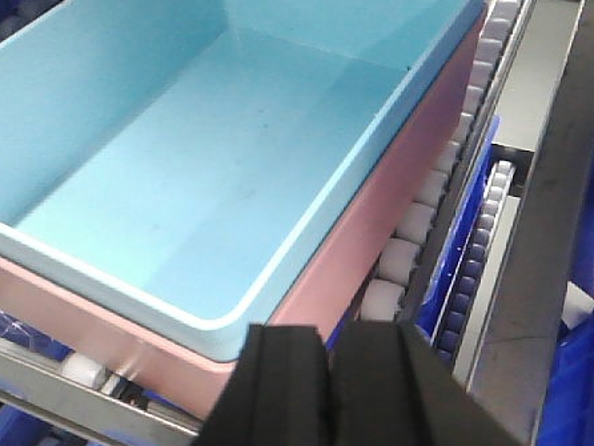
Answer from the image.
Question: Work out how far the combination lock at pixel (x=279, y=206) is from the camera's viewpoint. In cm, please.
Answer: Can't see any combination lock

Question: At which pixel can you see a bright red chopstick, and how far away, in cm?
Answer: No bright red chopstick in this image

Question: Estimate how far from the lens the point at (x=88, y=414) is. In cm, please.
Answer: Approx. 37.5 centimeters

